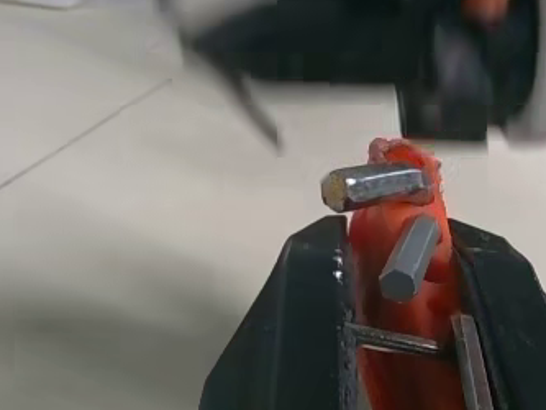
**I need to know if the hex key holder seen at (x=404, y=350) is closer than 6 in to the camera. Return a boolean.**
True

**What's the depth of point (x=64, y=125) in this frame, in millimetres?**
376 mm.

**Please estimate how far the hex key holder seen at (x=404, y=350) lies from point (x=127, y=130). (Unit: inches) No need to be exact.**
13 in.

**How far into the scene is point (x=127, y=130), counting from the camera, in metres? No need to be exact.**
0.39 m.

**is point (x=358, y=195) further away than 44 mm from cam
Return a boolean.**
True

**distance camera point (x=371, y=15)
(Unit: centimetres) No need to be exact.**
17 cm.

